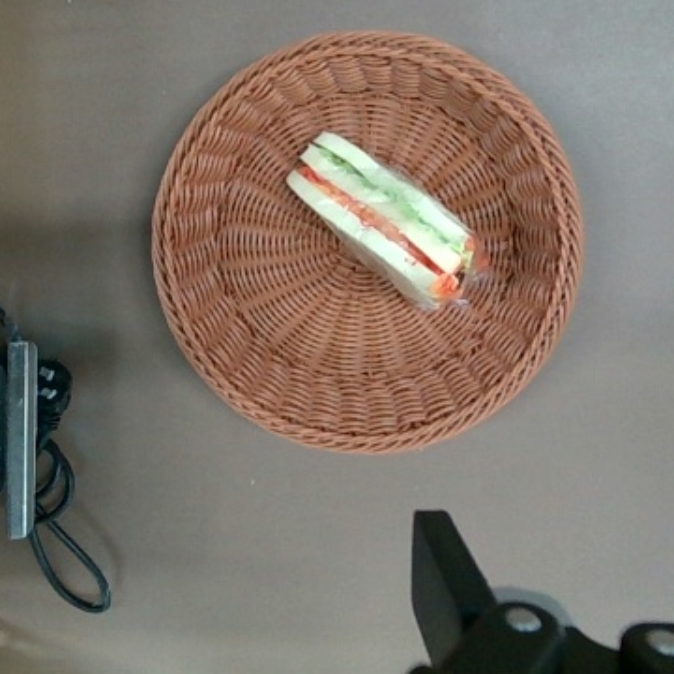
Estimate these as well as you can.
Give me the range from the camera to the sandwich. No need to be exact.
0.45 m
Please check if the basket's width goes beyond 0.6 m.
no
